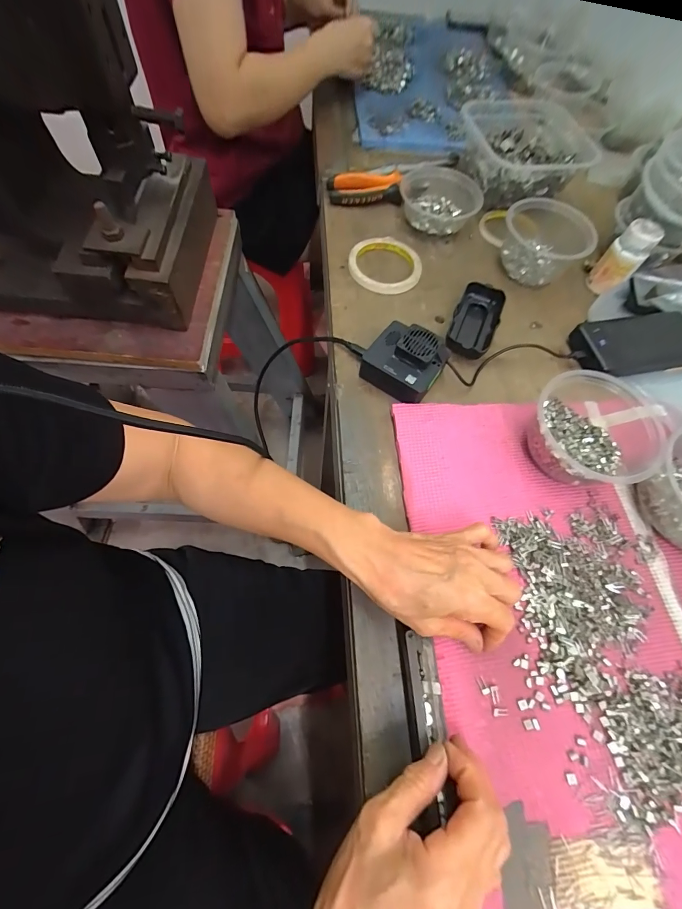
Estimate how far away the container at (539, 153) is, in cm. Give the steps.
Opposite edges: (461, 156), (599, 156)
Physical size ≈ 21.4 cm
Size in the image = 599 - 461 = 138 px
Focal length ≈ 370 px
Depth = focal length · physical size / size in the image = 370 · 21.4 / 138 = 57.4 cm
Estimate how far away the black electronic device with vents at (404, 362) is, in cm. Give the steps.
Opposite edges: (425, 328), (385, 393)
Physical size ≈ 8.5 cm
Size in the image = √((425 - 385)² + (393 - 328)²) = 76 px
Depth = focal length · physical size / size in the image = 370 · 8.5 / 76 = 41.4 cm
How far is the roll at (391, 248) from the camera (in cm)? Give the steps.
Opposite edges: (347, 265), (422, 265)
Physical size ≈ 10.1 cm
Size in the image = 422 - 347 = 75 px
Depth = focal length · physical size / size in the image = 370 · 10.1 / 75 = 49.8 cm
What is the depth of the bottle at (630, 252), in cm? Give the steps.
Opposite edges: (654, 222), (592, 292)
Physical size ≈ 12.2 cm
Size in the image = √((654 - 592)² + (292 - 222)²) = 94 px
Depth = focal length · physical size / size in the image = 370 · 12.2 / 94 = 48.0 cm
